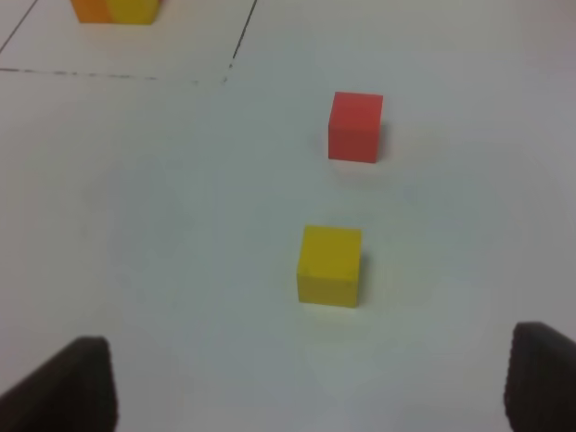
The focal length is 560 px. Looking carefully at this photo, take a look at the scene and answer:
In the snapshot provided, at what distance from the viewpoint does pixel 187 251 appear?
1.389ft

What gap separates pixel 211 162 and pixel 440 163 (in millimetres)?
192

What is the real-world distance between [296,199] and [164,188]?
0.111 m

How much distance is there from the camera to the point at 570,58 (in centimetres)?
54.0

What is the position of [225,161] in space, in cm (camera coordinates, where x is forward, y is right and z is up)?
(48.1, -5.4, 4.7)

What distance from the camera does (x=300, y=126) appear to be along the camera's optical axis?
50.3cm

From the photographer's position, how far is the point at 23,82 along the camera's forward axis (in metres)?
0.566

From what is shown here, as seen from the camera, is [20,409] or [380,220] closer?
[20,409]

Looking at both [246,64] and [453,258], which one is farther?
[246,64]

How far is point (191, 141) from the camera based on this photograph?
499 mm

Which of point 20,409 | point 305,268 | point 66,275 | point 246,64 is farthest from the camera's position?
point 246,64

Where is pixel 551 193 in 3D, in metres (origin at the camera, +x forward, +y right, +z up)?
(0.439, 0.204, 0.018)

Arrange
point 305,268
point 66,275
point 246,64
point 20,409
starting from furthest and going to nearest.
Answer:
point 246,64
point 66,275
point 305,268
point 20,409

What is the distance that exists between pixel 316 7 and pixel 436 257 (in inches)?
13.49

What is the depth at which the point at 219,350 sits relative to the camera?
37.2 centimetres

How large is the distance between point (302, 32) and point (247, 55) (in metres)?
0.067

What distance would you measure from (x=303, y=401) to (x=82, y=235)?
8.60 inches

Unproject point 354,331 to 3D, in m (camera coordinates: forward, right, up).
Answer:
(0.375, 0.045, -0.077)

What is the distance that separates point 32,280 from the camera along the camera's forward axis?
16.36 inches

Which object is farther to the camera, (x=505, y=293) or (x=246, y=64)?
(x=246, y=64)

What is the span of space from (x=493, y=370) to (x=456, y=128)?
0.724ft

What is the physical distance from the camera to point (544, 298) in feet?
1.257

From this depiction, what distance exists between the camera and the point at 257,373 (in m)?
0.361
